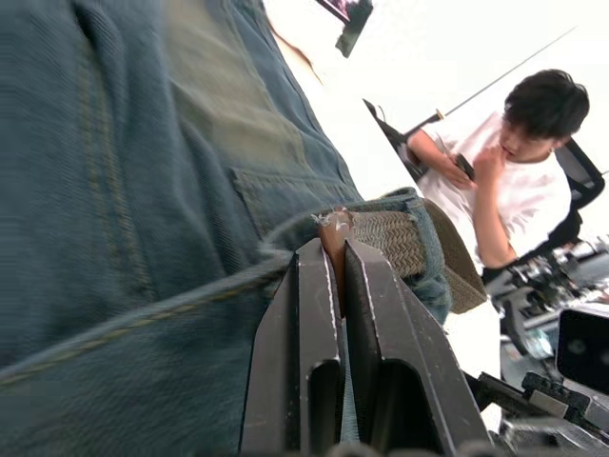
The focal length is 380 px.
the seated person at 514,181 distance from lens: 121.7 cm
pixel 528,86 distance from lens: 107.7 cm
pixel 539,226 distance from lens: 120.0 cm
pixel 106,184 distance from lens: 12.7 cm
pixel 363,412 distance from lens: 6.7 cm
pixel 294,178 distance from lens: 25.9 cm
